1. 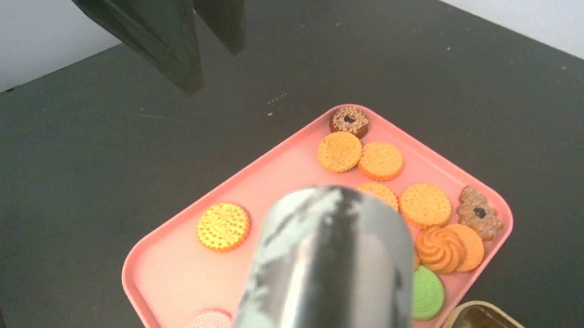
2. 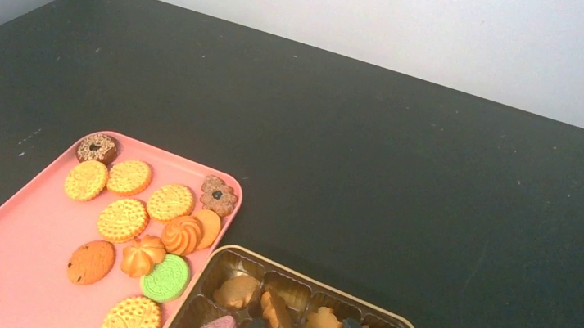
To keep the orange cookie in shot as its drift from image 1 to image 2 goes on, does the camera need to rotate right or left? Left.
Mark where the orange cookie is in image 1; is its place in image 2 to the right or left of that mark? Left.
